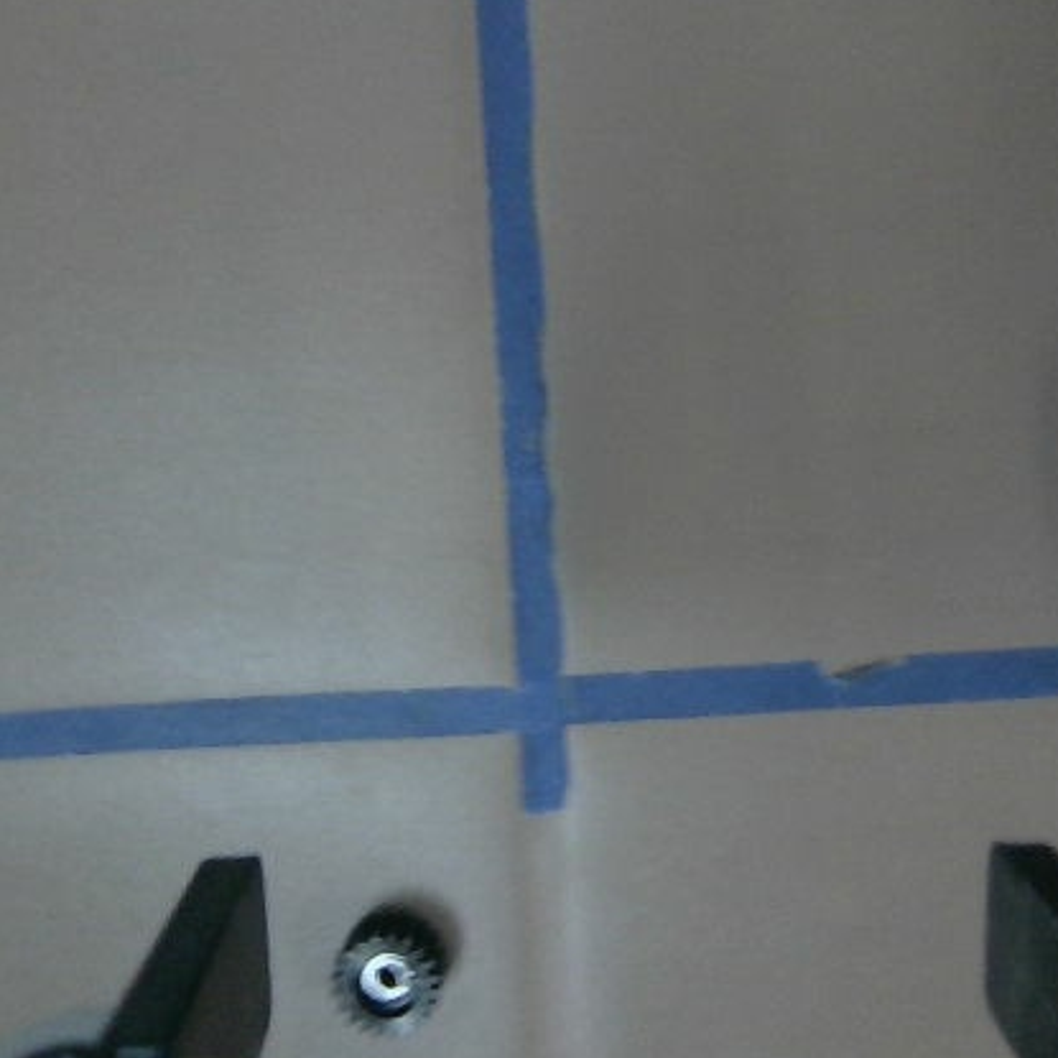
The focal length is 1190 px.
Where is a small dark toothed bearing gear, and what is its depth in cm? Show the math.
Pixel: (391, 962)
Edges: (342, 947), (438, 995)
Span in the image = √((438 - 342)² + (995 - 947)²) = 107 px
True span ≈ 2.2 cm
Distance = focal length · true span / span in the image = 1190 · 2.2 / 107 = 24.5 cm
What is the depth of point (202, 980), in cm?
11.8
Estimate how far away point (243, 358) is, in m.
0.234
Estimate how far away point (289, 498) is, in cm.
23.6
